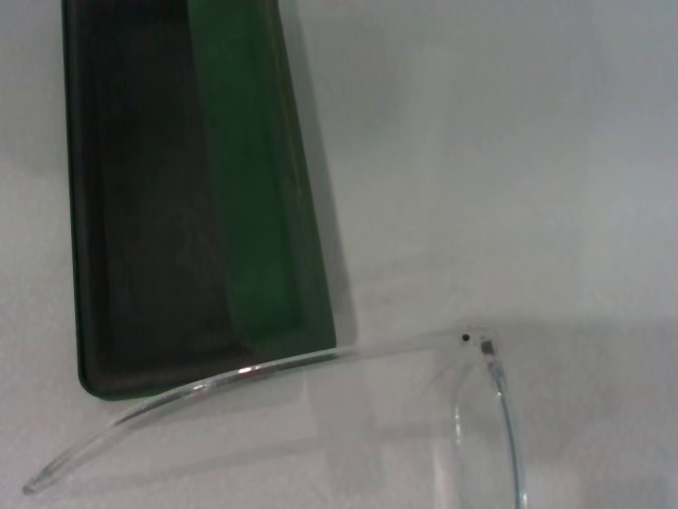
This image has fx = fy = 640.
Q1. I'm checking: the spot at pixel (574, 79) further than 20 centimetres from the camera?
A1. Yes.

Q2. What depth does the camera see the spot at pixel (137, 409) at? Roughly is fine.
A2. 22 centimetres, roughly.

Q3. Please report the distance between the lens and the spot at pixel (305, 445). Roughly is fine.
A3. Depth: 23 centimetres.

Q4. the camera and the spot at pixel (618, 101) less than 20 centimetres apart?
A4. No.

Q5. Depth of the spot at pixel (263, 483) from the viewer? Roughly is fine.
A5. About 22 centimetres.

Q6. How far from the camera would you say the spot at pixel (631, 91) is? Roughly is fine.
A6. The depth is 29 centimetres.

Q7. How much is the distance from the spot at pixel (618, 101) to the spot at pixel (305, 445)? Roughly is fine.
A7. I get 20 centimetres.

